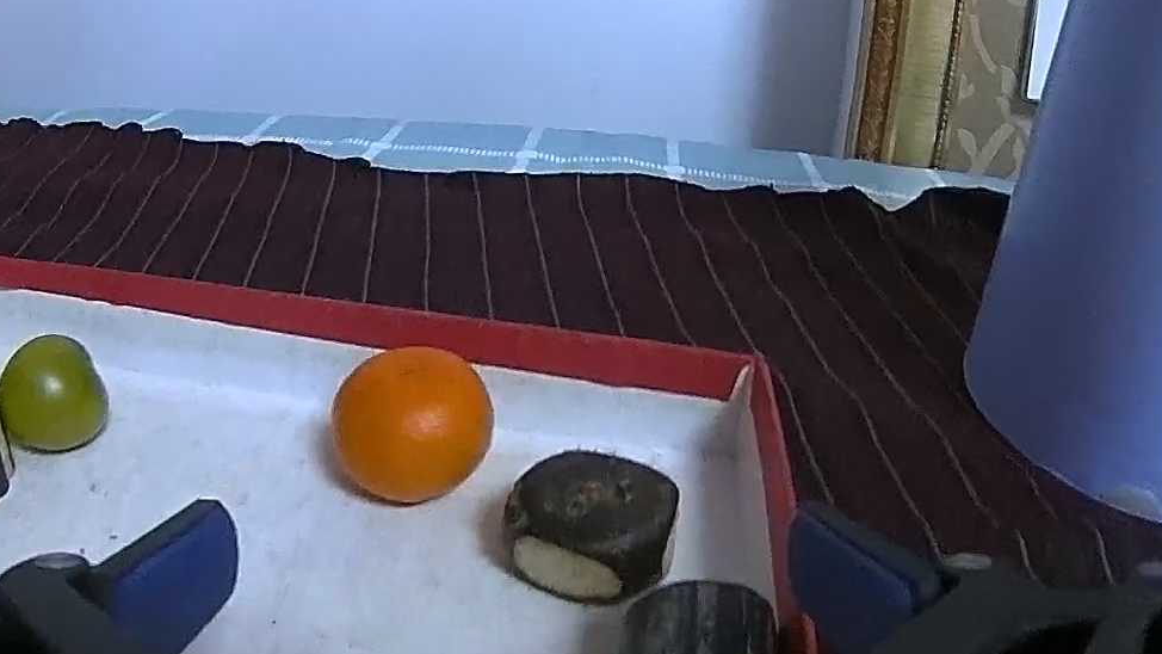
Operator: Which direction, left or right, would the green fruit seen at column 49, row 383 need to go to end up on the other side of the orange seen at column 413, row 417 as seen by the camera?
Robot: right
Operator: Which way, left or right in the image, would the orange seen at column 413, row 417 be shoved if the green fruit seen at column 49, row 383 were pushed straight into it?
Robot: right
Operator: Placing a thin print of this photo face down on a lightbox and looking down through the paper, which side would the red-rimmed white tray seen at column 366, row 627 appear on: right or left?
Robot: right
